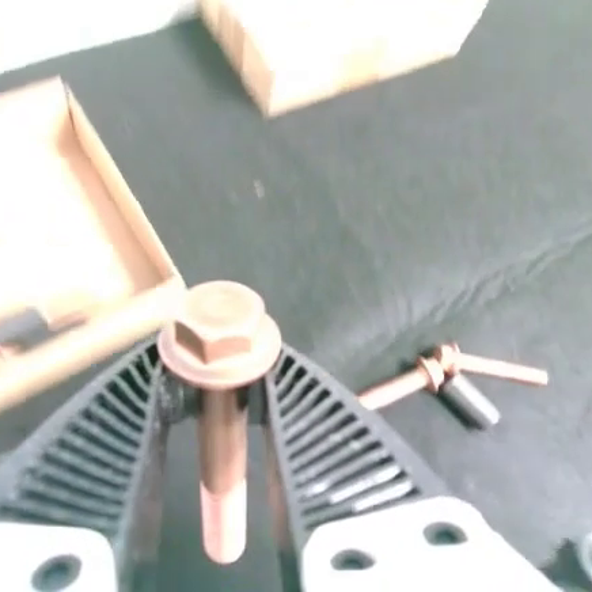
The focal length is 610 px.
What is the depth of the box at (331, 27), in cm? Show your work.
Physical size ≈ 22.7 cm
Edge pixels: (208, 27), (473, 27)
Size in the image = 473 − 208 = 265 px
Distance from the camera = focal length × physical size ÷ size in the image = 610 × 22.7 ÷ 265 = 52.3 cm
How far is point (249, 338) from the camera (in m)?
0.11
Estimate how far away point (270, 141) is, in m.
0.46
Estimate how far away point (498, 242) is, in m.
0.45
